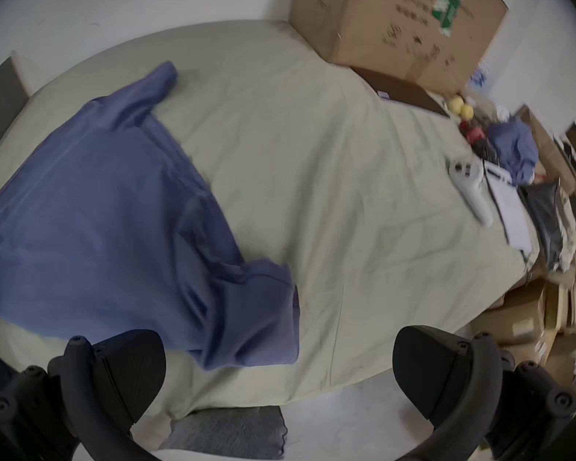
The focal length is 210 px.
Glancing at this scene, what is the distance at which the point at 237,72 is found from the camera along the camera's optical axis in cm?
29.3

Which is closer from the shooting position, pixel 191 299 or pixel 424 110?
pixel 191 299

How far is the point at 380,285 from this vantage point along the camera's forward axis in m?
0.191

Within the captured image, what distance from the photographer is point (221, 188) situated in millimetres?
198

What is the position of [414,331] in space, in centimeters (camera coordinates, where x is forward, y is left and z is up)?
(7.2, -5.4, -4.3)

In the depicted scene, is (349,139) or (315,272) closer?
(315,272)

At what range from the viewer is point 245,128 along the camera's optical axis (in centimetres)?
23.6

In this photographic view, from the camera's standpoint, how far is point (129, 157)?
0.193 metres

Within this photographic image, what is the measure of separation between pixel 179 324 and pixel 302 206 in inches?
6.16

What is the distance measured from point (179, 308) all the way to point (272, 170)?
0.531 ft

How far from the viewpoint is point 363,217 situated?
21.4 cm

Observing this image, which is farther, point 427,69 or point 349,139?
point 427,69

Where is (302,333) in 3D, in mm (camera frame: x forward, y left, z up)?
(167, -13, -89)

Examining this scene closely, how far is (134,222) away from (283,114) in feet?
0.747

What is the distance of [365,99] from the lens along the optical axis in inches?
12.66

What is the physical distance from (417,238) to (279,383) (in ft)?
0.700

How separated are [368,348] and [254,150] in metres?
0.238

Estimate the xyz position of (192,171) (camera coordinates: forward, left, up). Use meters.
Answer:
(0.200, 0.101, 0.062)

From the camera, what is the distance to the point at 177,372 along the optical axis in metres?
0.135

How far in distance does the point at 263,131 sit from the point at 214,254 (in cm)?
16.0

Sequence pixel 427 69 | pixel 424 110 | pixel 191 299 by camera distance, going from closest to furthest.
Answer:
pixel 191 299 < pixel 424 110 < pixel 427 69

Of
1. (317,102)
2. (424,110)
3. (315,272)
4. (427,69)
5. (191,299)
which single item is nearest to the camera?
(191,299)

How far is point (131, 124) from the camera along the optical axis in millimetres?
212
